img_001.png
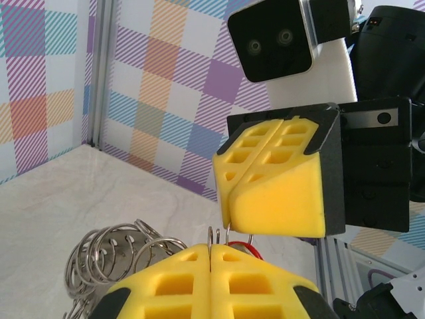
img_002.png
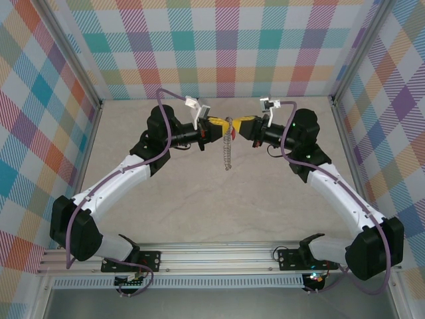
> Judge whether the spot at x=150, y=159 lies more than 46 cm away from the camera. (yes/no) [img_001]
yes
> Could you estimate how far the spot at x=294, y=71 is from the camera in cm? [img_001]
14.3 cm
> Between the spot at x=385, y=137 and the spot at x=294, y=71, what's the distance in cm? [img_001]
5.8 cm
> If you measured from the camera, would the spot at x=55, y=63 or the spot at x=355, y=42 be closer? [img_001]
the spot at x=355, y=42
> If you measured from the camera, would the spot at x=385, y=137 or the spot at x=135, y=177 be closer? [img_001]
the spot at x=385, y=137
